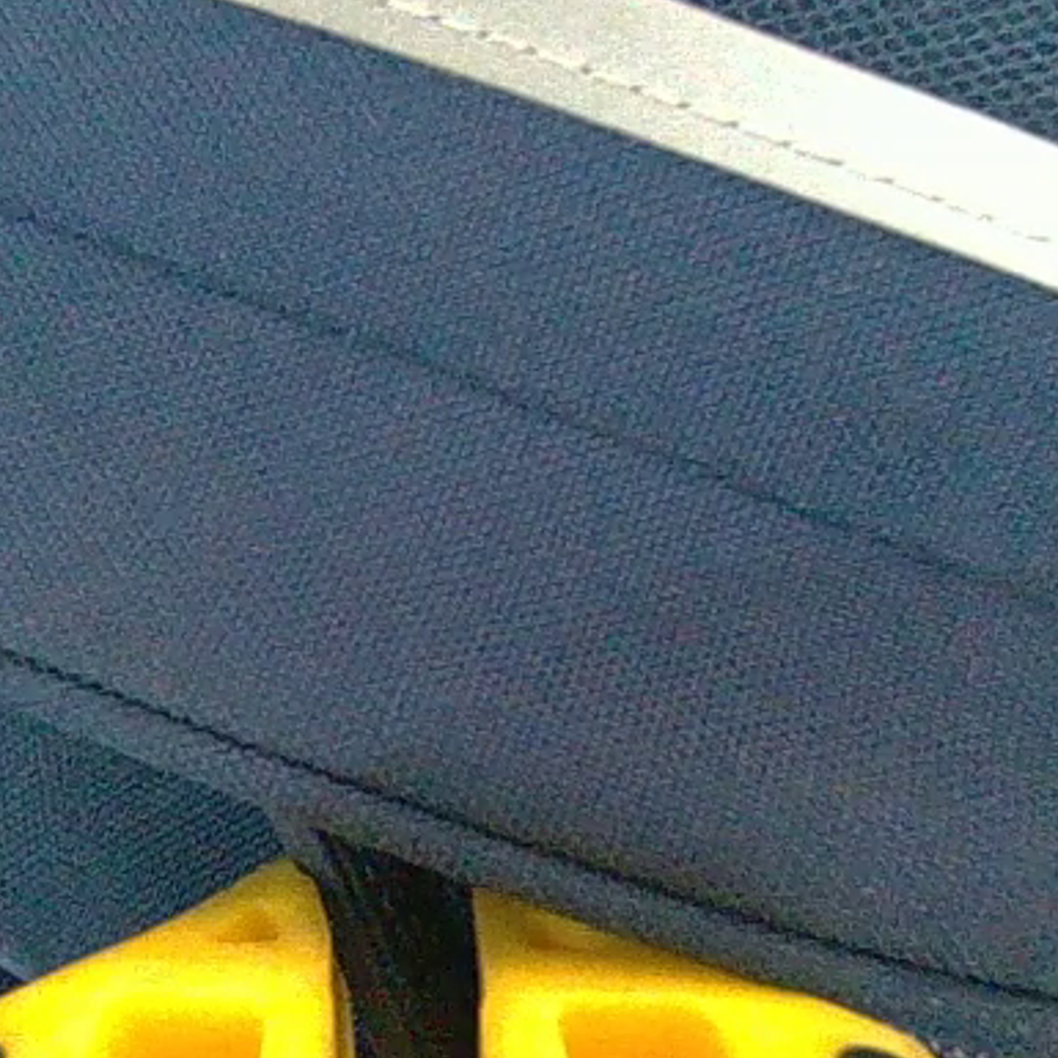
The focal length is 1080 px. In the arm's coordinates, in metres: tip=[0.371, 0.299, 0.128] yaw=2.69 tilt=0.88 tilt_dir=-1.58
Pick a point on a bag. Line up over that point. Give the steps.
Bag: at (575, 564)
Going straight down, the gripper lands at: (425, 930)
Offset right in the picture ≈ 0.020 m
Offset up in the picture ≈ 0.027 m
Picture right, in the arm's axes = (cos(yaw), sin(yaw)) = (cos(2.69), sin(2.69)) = (-0.900, 0.436)
Picture up, in the arm's axes = (-sin(yaw), cos(yaw)) = (-0.436, -0.900)
Move = offset right * picture right + offset up * picture up = 0.020 * (-0.900, 0.436) + 0.027 * (-0.436, -0.900) = (-0.030, -0.016) m
Target = tip + move = (0.371, 0.299) + (-0.030, -0.016) = (0.341, 0.283) m
Length of the move = sqrt((-0.030)^2 + (-0.016)^2) = 0.034 m
Already lined up (within 0.02 m)? 0.034 >= 0.02, so no
